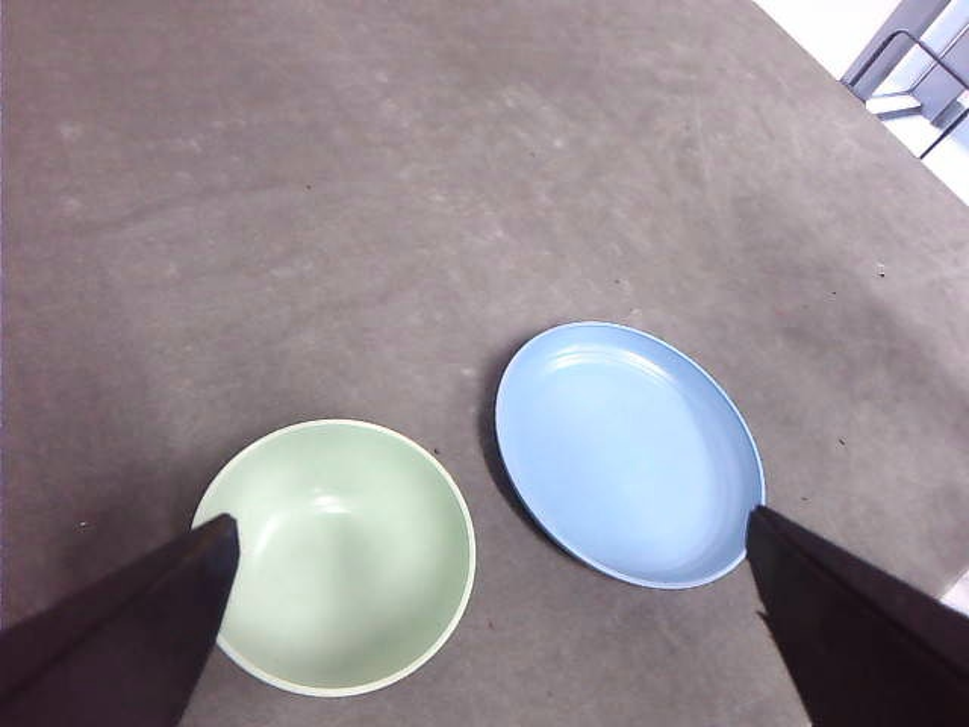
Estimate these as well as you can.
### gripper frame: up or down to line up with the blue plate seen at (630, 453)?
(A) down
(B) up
A

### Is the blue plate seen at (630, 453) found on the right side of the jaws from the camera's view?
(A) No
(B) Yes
B

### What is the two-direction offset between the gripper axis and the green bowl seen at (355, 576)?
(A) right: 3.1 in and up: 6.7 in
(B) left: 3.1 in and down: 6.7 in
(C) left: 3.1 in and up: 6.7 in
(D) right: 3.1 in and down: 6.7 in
B

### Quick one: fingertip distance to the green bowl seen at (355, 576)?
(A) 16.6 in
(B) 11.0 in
B

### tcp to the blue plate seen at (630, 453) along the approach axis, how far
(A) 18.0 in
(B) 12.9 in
B

